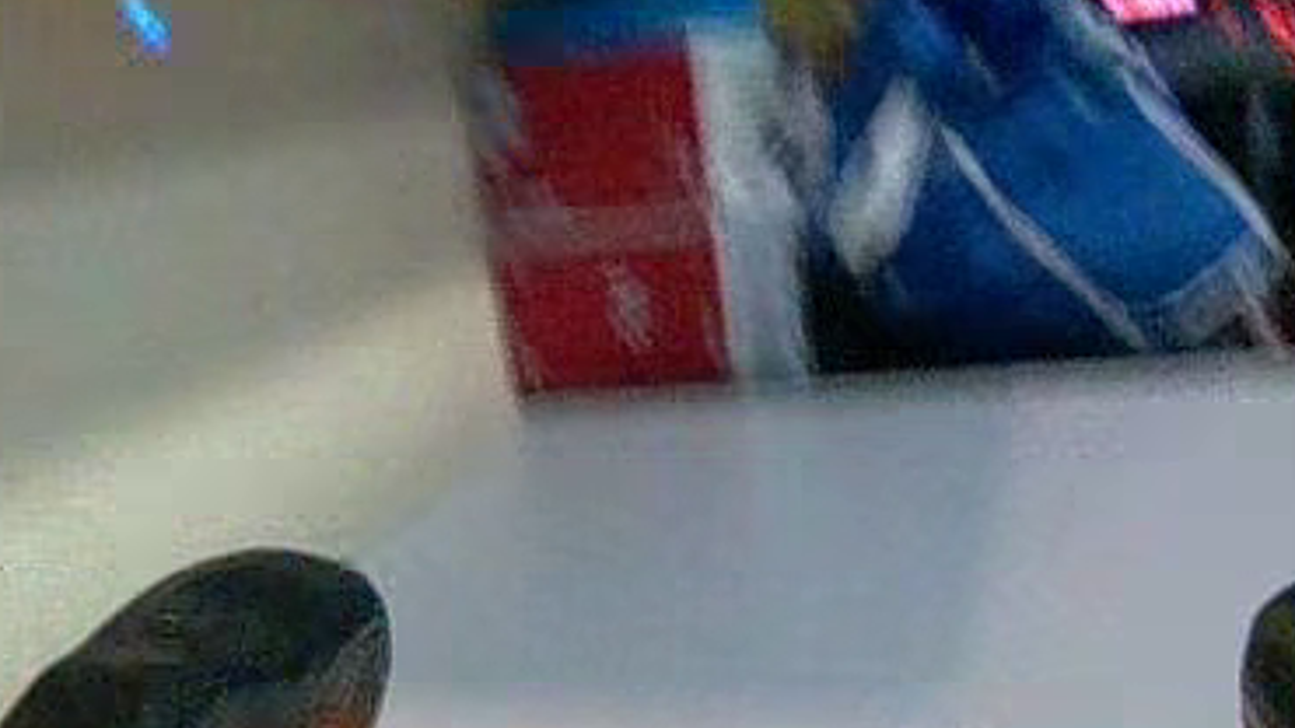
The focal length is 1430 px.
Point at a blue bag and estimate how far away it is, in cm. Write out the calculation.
Location: (1030, 201)
Edge pixels: (833, 165), (1200, 143)
Span in the image = sqrt((1200 - 833)^2 + (165 - 143)^2) = 368 px
Physical span ≈ 22.3 cm
Distance = focal length * physical span / span in the image = 1430 * 22.3 / 368 = 86.7 cm
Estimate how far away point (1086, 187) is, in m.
0.85
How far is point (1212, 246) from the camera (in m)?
0.84
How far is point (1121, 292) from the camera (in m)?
0.85
